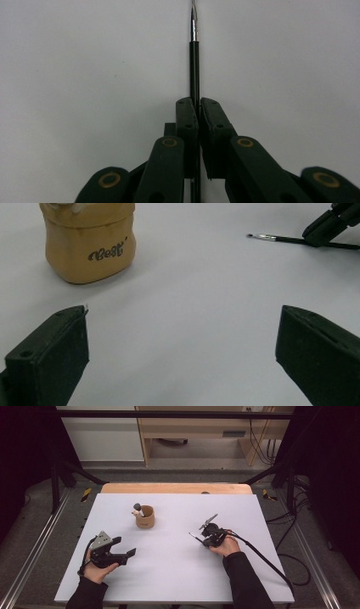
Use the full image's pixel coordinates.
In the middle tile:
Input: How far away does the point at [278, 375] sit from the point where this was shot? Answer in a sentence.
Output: In camera coordinates, the point at [278, 375] has a depth of 7.7 inches.
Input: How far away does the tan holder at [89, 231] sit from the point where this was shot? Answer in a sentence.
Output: In camera coordinates, the tan holder at [89, 231] has a depth of 7.4 inches.
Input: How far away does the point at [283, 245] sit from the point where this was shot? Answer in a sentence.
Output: In camera coordinates, the point at [283, 245] has a depth of 12.8 inches.
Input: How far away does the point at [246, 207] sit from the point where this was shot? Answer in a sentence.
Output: In camera coordinates, the point at [246, 207] has a depth of 15.2 inches.
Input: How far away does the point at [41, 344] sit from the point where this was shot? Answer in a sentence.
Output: In camera coordinates, the point at [41, 344] has a depth of 2.6 inches.
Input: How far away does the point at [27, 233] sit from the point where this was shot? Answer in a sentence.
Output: In camera coordinates, the point at [27, 233] has a depth of 10.5 inches.
